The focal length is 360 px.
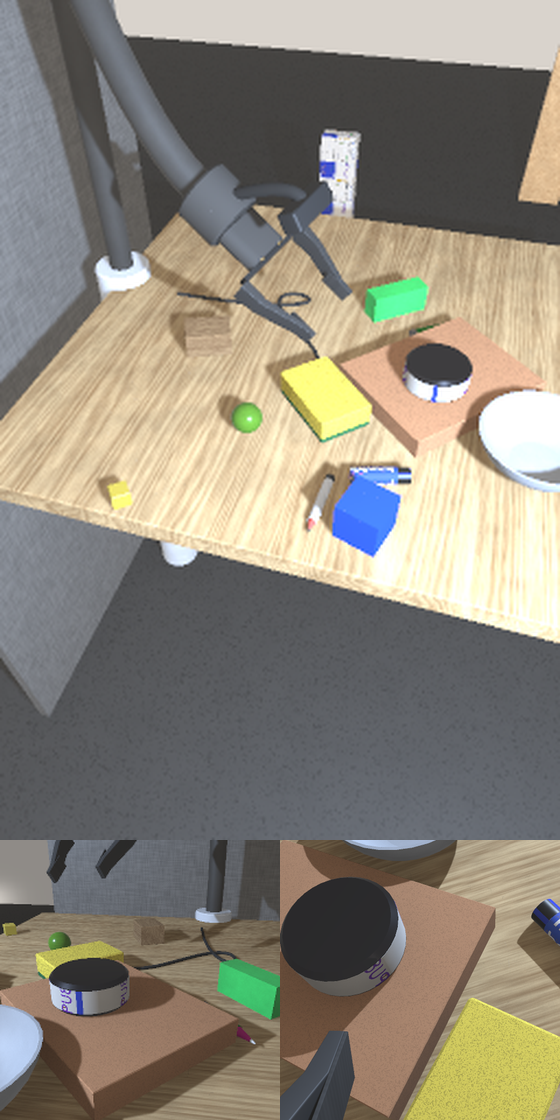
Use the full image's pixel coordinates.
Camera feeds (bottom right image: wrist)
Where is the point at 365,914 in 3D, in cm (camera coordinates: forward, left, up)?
(25.0, 3.7, 4.4)

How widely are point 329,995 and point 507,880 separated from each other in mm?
182

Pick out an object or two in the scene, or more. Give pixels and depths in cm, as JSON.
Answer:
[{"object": "can", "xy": [343, 936], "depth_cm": 24.6}, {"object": "sponge", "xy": [492, 1069], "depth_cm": 22.2}, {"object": "box", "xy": [303, 1015], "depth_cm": 26.6}]

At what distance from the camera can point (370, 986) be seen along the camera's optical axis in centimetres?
25.7

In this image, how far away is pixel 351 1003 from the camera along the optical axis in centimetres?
26.4

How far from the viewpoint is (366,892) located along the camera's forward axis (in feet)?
0.848

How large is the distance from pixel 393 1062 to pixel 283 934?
0.116m

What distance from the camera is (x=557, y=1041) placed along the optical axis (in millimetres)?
222

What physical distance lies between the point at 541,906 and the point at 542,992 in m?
0.068

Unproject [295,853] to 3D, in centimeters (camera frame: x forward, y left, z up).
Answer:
(33.7, 11.3, 11.5)

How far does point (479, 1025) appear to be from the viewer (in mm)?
235

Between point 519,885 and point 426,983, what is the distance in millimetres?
132

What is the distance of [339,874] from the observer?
31.8 cm

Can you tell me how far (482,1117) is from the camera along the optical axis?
21.1 cm

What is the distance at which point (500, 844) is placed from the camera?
13.36 inches
